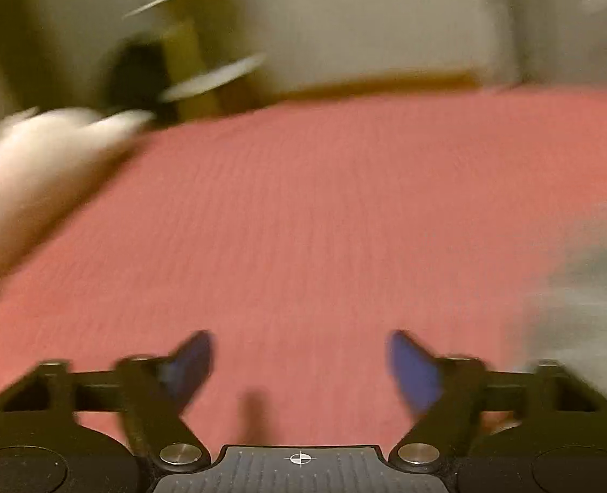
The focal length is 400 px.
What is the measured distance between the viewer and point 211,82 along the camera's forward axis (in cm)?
160.9

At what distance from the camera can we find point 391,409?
6.93 inches

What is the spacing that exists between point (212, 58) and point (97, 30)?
0.750 m

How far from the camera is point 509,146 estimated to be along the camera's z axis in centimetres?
29.4

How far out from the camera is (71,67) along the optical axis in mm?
1969

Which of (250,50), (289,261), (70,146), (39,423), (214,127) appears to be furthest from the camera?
(250,50)

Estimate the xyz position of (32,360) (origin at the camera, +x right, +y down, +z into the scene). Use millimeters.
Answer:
(-226, 96, 275)

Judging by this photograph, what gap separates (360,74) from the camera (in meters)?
1.636

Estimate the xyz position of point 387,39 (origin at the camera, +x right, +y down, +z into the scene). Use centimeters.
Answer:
(34.5, -84.9, 149.1)

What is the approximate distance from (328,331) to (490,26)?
1352 millimetres

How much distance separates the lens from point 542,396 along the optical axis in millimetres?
75

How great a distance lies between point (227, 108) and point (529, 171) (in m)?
1.654

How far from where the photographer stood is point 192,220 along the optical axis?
1.155ft

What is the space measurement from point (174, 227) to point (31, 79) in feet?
8.199

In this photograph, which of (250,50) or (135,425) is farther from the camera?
(250,50)

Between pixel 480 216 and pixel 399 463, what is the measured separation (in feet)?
0.722

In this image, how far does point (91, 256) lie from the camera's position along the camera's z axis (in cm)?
35.9

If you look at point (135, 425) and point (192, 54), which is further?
point (192, 54)

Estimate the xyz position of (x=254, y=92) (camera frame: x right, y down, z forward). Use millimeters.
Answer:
(-228, -716, 1792)

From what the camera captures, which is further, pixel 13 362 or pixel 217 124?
pixel 217 124

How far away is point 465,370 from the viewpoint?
0.093 meters

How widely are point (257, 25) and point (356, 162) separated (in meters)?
1.589

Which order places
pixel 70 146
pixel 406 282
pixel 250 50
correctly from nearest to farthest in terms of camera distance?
pixel 406 282 → pixel 70 146 → pixel 250 50
